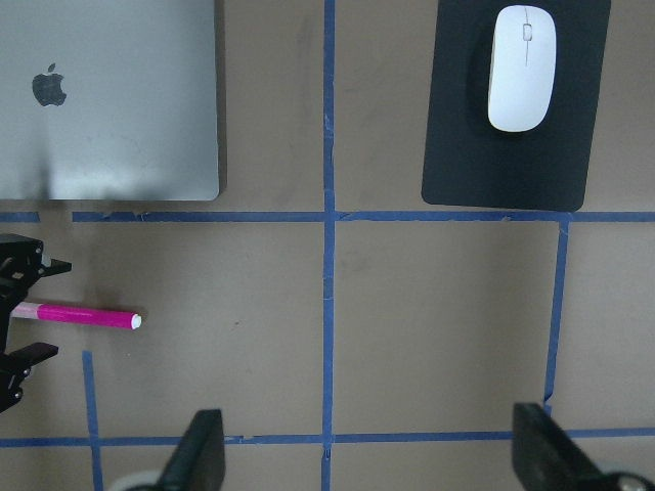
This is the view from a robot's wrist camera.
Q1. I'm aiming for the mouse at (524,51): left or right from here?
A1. Right.

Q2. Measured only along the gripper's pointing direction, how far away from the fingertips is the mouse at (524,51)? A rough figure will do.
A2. 0.29 m.

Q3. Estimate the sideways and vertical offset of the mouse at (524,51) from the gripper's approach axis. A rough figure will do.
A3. 0.16 m right / 0.20 m up.

